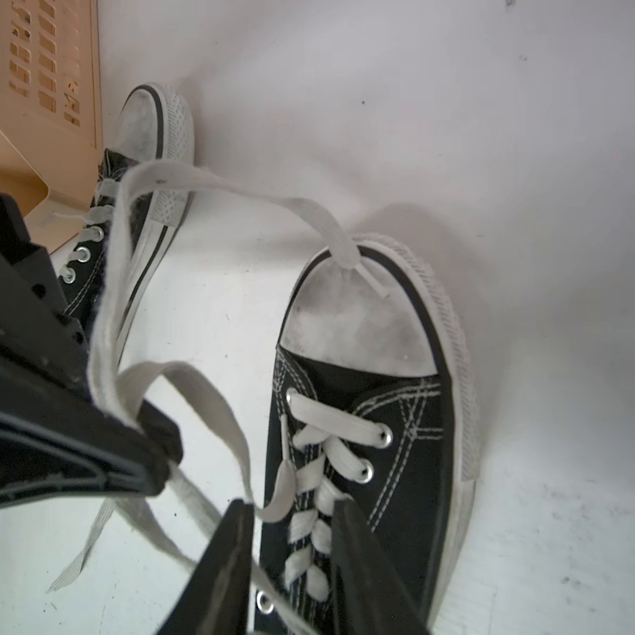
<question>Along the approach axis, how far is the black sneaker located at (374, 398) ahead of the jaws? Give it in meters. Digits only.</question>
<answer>0.047</answer>
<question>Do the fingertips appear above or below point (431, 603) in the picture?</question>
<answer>above</answer>
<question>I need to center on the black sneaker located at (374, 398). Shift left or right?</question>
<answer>right</answer>
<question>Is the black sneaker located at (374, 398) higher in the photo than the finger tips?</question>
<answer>yes</answer>
